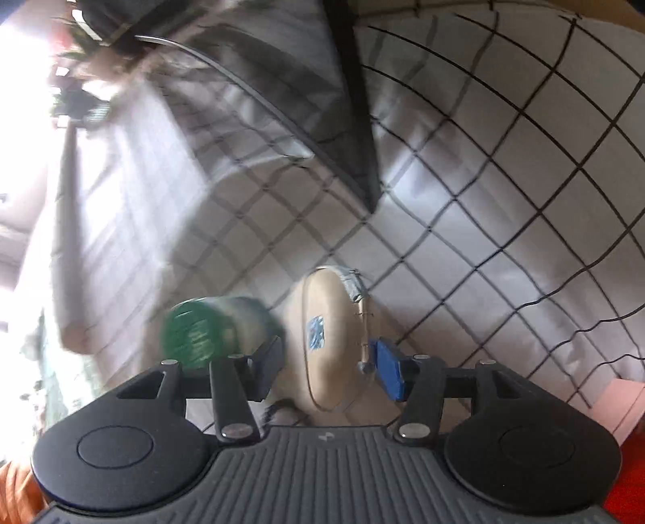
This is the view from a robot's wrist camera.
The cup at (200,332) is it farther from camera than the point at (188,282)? no
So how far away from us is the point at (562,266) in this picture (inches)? 5.8 inches
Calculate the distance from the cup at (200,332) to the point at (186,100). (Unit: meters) 0.316 meters
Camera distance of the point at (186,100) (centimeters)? 32.4 centimeters
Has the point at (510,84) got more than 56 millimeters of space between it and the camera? yes
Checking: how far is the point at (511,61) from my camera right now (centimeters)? 13.0 centimeters
